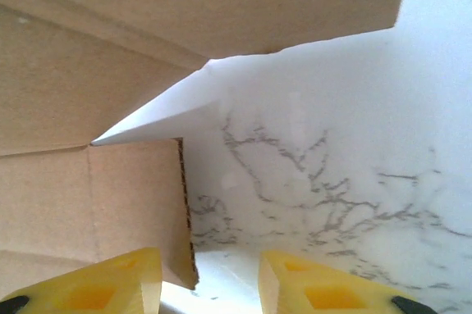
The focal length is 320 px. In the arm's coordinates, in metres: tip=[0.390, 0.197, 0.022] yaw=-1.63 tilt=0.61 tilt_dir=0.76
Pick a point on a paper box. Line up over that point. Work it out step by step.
Paper box: pixel (79, 209)
Going straight down, the gripper lands at: (223, 255)
Offset right in the image: about -0.060 m
Offset up in the image: about 0.008 m
Image right, in the arm's axes = (cos(yaw), sin(yaw)) = (cos(-1.63), sin(-1.63)) = (-0.059, -0.998)
Image up, in the arm's axes = (-sin(yaw), cos(yaw)) = (0.998, -0.059)
Move = offset right * image right + offset up * image up = -0.060 * (-0.059, -0.998) + 0.008 * (0.998, -0.059) = (0.012, 0.059) m
Goal = tip + move = (0.390, 0.197) + (0.012, 0.059) = (0.402, 0.256) m
Length of the move = sqrt(0.012^2 + 0.059^2) = 0.060 m
Lined up to begin with (within 0.02 m)? 0.060 >= 0.02, so no
